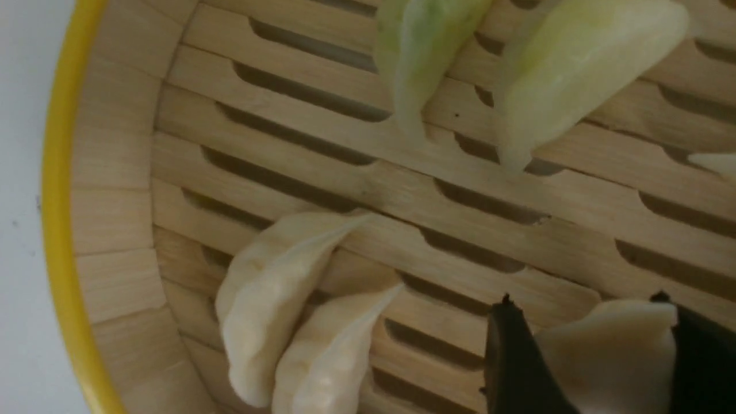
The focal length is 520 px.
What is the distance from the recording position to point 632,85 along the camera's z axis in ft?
0.448

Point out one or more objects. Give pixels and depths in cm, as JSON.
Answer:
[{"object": "cream-white dumpling", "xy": [609, 356], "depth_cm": 10.8}]

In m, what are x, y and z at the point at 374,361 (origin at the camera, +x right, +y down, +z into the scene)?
(0.002, 0.043, 0.155)

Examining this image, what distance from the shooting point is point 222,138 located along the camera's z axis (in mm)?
166

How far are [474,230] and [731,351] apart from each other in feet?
0.222

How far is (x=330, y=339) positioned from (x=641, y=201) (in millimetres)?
91

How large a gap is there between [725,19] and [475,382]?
0.375 feet

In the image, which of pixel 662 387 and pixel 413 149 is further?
pixel 413 149

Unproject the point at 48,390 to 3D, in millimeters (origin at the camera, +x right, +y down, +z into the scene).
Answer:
(-107, 58, 174)

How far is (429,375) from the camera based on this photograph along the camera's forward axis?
150 millimetres

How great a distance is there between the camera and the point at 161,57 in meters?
0.167

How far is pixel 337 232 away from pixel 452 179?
0.036m

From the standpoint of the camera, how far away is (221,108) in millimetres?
166

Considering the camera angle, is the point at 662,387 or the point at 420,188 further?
the point at 420,188

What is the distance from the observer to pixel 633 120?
0.137 meters

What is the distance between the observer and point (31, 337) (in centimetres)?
17.4

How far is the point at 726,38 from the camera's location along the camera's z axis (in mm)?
131
